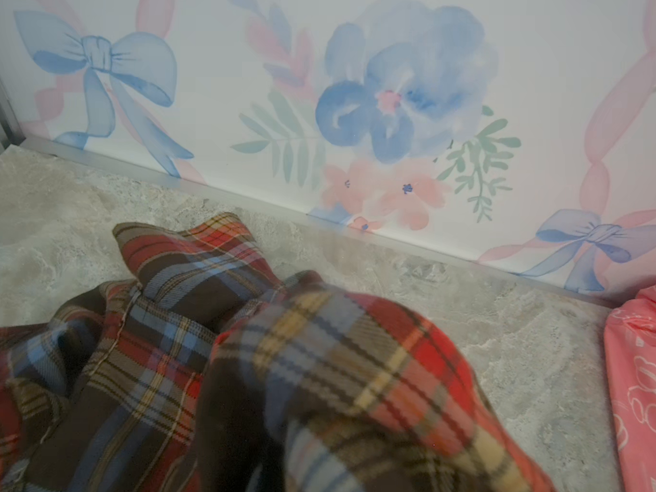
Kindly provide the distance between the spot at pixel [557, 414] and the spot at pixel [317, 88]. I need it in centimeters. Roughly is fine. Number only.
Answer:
37
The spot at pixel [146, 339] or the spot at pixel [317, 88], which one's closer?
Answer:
spot at pixel [146, 339]
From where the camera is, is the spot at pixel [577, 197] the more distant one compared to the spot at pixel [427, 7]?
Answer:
Yes
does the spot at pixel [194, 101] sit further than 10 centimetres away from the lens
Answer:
Yes
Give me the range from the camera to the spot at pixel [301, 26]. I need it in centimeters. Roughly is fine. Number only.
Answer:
27
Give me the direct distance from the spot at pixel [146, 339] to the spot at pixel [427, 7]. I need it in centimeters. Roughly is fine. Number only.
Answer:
30
